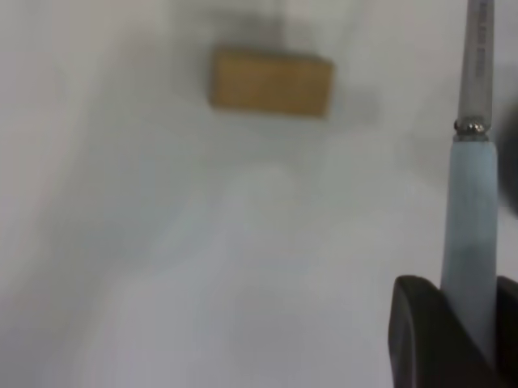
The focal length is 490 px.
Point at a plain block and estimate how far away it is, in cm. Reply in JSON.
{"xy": [271, 81], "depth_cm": 25.2}
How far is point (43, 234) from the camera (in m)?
0.292
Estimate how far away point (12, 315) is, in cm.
30.7
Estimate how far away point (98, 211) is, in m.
0.293
